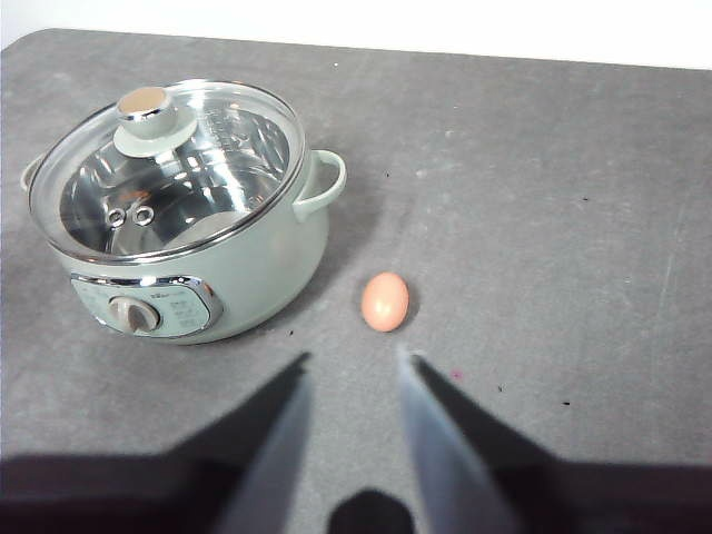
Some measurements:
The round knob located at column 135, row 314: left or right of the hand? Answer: left
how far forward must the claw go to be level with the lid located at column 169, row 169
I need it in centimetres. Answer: 39.1 cm along the approach axis.
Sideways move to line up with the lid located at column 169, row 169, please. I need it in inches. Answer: Best guess: 7.7 in to the left.
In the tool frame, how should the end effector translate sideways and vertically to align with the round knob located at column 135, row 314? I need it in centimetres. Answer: Move 18.0 cm to the left and 10.7 cm down.
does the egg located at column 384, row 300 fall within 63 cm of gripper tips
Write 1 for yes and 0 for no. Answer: 1
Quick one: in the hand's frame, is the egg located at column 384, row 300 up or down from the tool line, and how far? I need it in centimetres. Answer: For the arm to point straight at the egg located at column 384, row 300, its up/down shift in the gripper's own frame is 11.9 cm down.
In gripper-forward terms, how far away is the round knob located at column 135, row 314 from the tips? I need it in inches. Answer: Still 9.4 in.
